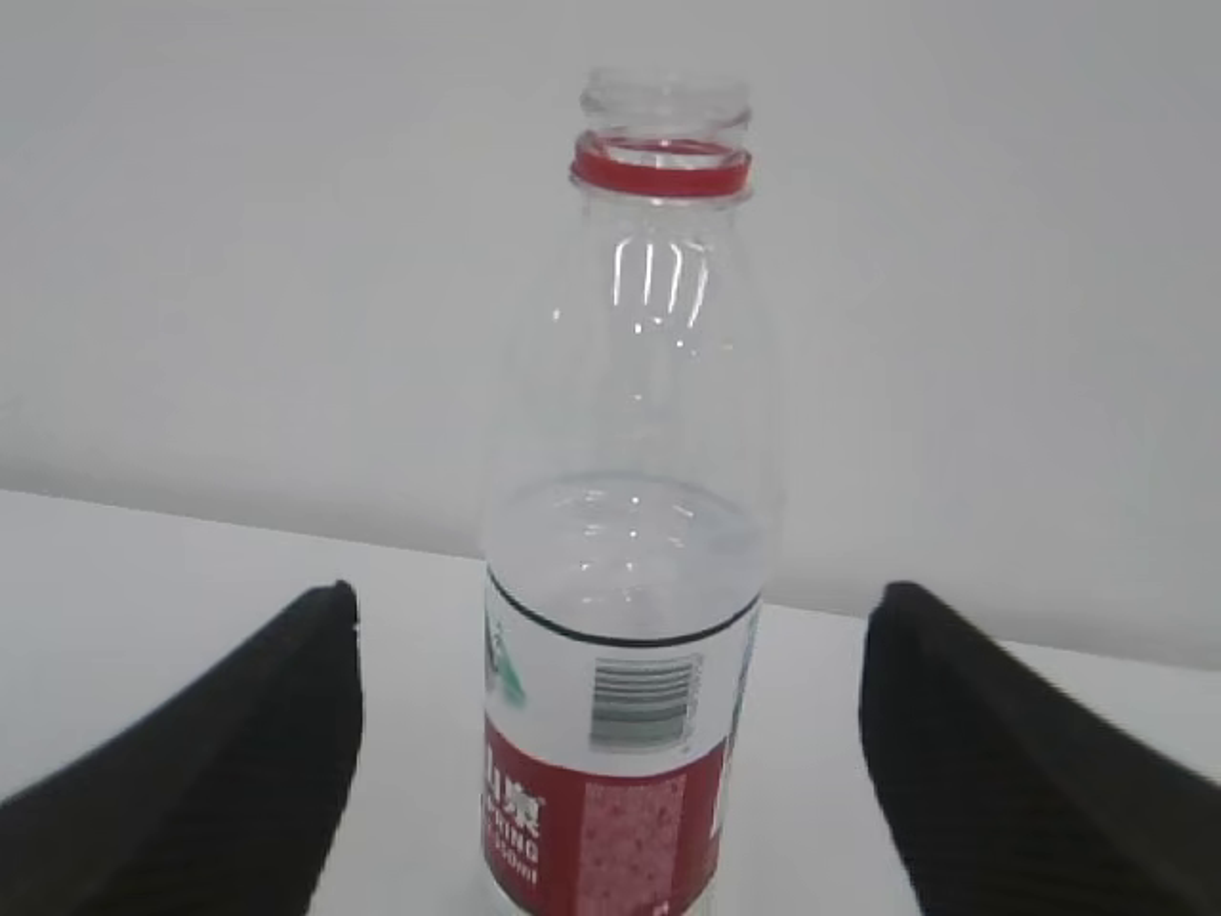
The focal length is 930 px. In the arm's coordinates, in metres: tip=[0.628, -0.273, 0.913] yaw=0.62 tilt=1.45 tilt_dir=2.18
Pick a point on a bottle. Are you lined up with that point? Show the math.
Bottle: pixel (630, 573)
Spot straight below the gripper: below the image
Gap right in the image ≈ 0.008 m
Gap up in the image ≈ 0.048 m
Image right, in the arm's axes = (cos(yaw), sin(yaw)) = (cos(0.62), sin(0.62)) = (0.814, 0.581)
Image up, in the arm's axes = (-sin(yaw), cos(yaw)) = (-0.581, 0.814)
Move = gap right · image right + gap up · image up = 0.008 · (0.814, 0.581) + 0.048 · (-0.581, 0.814) = (-0.021, 0.044) m
Target = tip + move = (0.628, -0.273) + (-0.021, 0.044) = (0.607, -0.229) m
Length of the move = √((-0.021)² + 0.044²) = 0.049 m
Lined up (within 0.02 m)? 0.049 ≥ 0.02, so no
